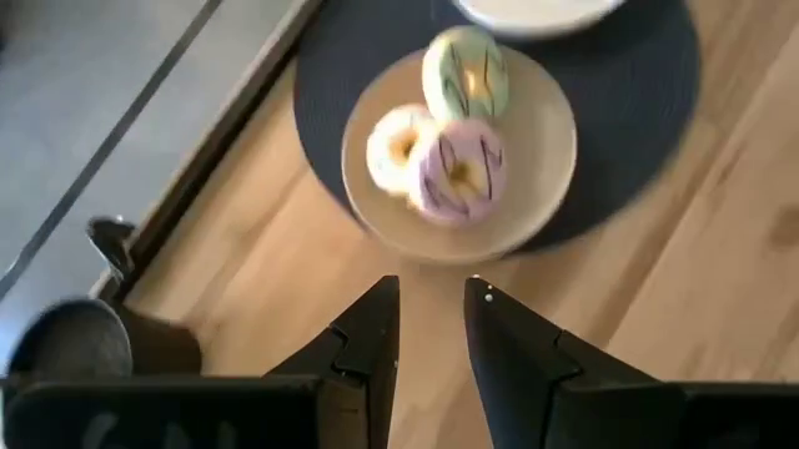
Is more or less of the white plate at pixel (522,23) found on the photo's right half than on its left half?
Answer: More.
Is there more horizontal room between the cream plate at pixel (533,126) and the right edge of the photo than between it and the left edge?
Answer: No.
